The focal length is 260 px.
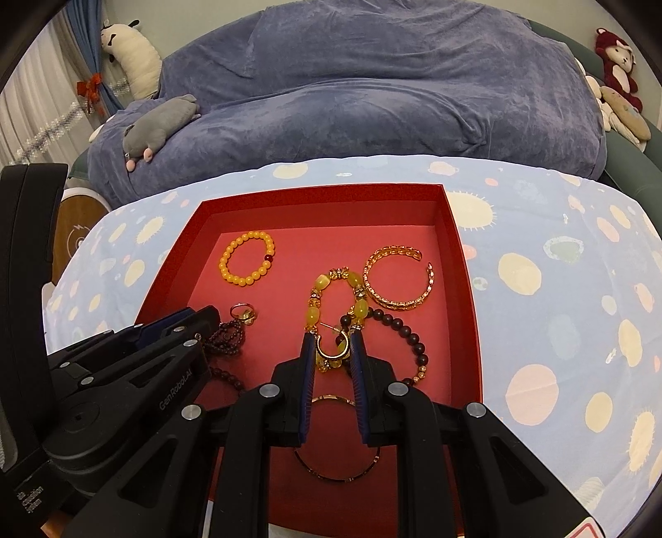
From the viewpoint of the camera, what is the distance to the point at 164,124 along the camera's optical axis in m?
0.769

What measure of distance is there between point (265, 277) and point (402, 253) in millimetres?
124

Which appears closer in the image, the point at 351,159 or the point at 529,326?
the point at 529,326

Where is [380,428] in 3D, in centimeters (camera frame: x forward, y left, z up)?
(6.6, -1.4, -4.5)

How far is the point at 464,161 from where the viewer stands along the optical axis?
11.70 inches

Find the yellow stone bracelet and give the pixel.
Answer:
(315, 315)

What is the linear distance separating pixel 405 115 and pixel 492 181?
0.481 meters

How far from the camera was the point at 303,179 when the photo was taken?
32.2cm

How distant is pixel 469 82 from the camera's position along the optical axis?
67.7cm

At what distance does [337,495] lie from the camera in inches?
4.56

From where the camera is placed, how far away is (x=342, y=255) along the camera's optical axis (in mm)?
226

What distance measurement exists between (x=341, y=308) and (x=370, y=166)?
0.697 feet

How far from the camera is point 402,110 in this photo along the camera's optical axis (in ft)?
1.975

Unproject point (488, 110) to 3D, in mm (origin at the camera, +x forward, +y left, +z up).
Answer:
(546, -476, 510)

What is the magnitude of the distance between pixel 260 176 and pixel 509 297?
345mm

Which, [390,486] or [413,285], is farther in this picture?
[413,285]

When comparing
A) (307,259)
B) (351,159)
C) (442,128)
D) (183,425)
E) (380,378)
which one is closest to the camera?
(183,425)

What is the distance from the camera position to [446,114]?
58.2 cm
